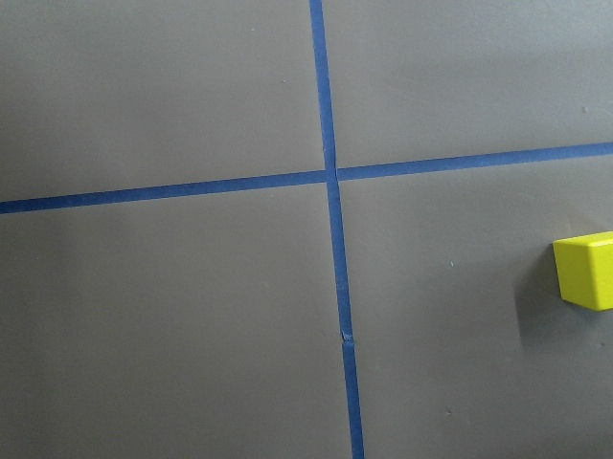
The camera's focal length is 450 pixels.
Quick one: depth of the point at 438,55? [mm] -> 356 millimeters
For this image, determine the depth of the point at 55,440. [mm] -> 370 millimeters
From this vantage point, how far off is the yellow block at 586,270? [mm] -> 316 millimeters
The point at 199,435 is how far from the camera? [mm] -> 368 millimeters
